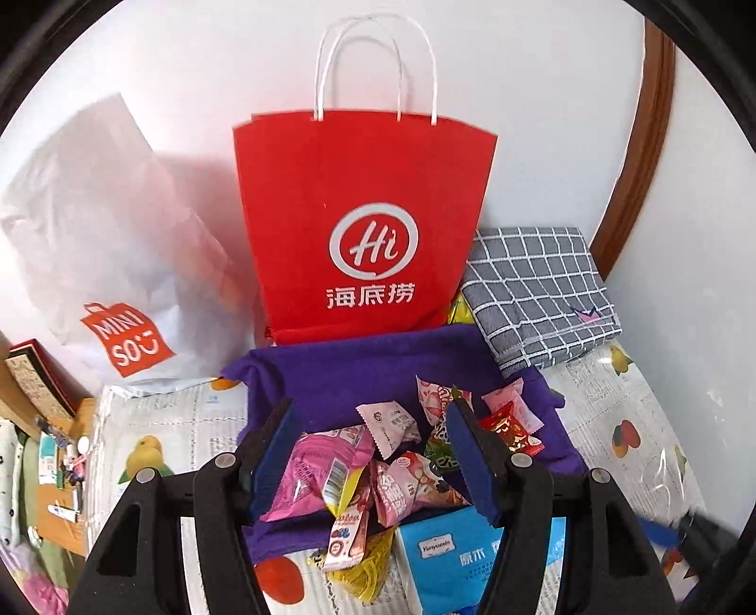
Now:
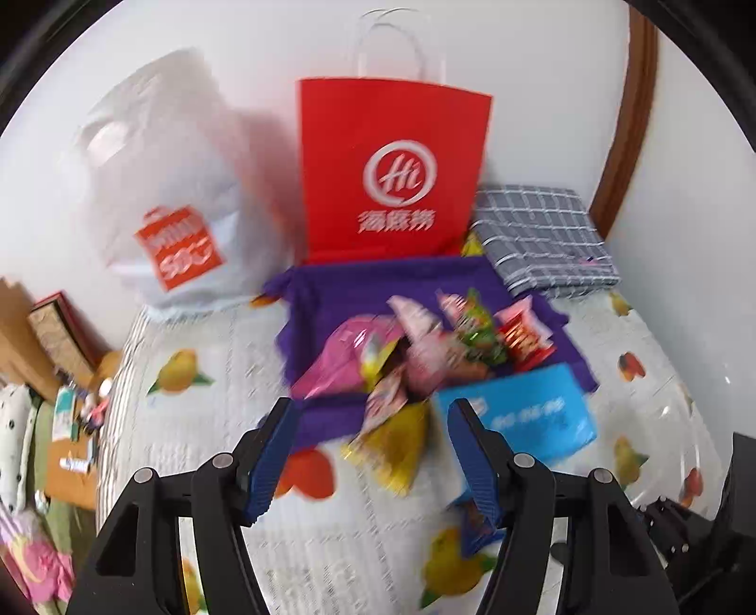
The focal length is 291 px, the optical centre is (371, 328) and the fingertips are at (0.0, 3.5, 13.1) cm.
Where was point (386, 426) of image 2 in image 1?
[347, 571]
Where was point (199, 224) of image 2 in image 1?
[140, 318]
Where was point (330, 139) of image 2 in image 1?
[280, 207]
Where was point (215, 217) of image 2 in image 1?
[156, 311]
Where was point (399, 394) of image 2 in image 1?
[363, 532]
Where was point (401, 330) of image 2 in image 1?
[371, 444]
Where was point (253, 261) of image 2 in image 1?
[207, 349]
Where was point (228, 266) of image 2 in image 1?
[180, 357]
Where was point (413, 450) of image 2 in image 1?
[376, 582]
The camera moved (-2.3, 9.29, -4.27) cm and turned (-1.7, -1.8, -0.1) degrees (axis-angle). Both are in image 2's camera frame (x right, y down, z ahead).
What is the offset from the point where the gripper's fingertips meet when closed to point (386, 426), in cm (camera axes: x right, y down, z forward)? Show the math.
In image 1: (347, 571)
Lens distortion: too large to triangulate
Depth by eye ≈ 20.2 cm
Right of the camera ≈ 1.1 cm
Down from the camera ≈ 7.1 cm
From the fingertips = (right, down, depth) - fingertips = (1.1, 7.1, 20.2) - (0.0, 3.5, 13.1) = (1.1, 3.6, 7.1) cm
Between the fingers? no
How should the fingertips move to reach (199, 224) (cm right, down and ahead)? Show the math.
In image 1: (140, 318)
Lens distortion: too large to triangulate
Depth by eye ≈ 25.4 cm
Right of the camera ≈ -18.3 cm
Down from the camera ≈ -10.9 cm
From the fingertips = (right, down, depth) - fingertips = (-18.3, -10.9, 25.4) - (0.0, 3.5, 13.1) = (-18.3, -14.4, 12.3) cm
Between the fingers? no
